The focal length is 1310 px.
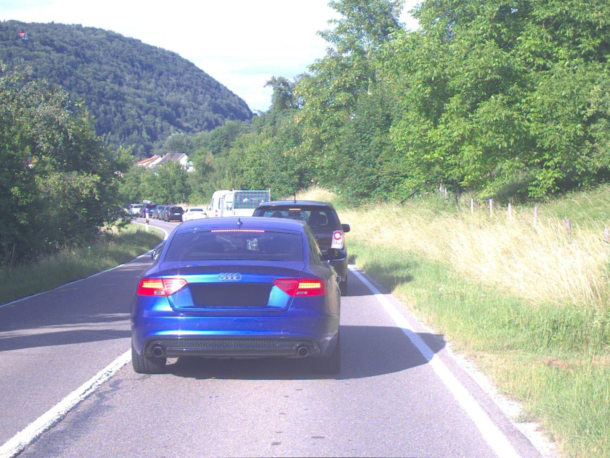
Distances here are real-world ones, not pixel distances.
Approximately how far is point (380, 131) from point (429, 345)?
55532 mm

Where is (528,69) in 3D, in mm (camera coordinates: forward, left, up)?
(41893, -7170, 5084)

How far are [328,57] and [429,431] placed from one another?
69.0 m

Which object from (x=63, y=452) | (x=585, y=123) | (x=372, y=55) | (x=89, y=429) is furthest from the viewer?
(x=372, y=55)

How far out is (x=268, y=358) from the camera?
1052 cm

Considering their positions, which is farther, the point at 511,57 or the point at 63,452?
the point at 511,57

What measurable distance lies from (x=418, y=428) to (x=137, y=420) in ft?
6.46

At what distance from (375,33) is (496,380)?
222 ft

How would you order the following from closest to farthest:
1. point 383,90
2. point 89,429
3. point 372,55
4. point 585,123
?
1. point 89,429
2. point 585,123
3. point 383,90
4. point 372,55

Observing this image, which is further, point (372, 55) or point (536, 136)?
point (372, 55)

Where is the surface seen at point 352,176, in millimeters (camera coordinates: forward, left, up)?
(78694, -2857, 3151)

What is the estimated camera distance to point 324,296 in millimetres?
10660

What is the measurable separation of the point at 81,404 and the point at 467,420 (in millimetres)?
2911

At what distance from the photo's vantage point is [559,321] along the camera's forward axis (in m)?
14.2

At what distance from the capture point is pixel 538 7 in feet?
147

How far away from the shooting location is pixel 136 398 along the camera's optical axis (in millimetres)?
10141

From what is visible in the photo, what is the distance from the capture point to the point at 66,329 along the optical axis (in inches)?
619

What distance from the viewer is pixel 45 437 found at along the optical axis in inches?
332

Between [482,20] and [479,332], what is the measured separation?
101 feet

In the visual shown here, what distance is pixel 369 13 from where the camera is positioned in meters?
76.1

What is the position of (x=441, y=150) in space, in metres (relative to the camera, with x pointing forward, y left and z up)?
(48.44, -5.06, 2.89)

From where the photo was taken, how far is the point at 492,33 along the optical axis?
138 ft

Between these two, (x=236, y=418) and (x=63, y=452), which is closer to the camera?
(x=63, y=452)
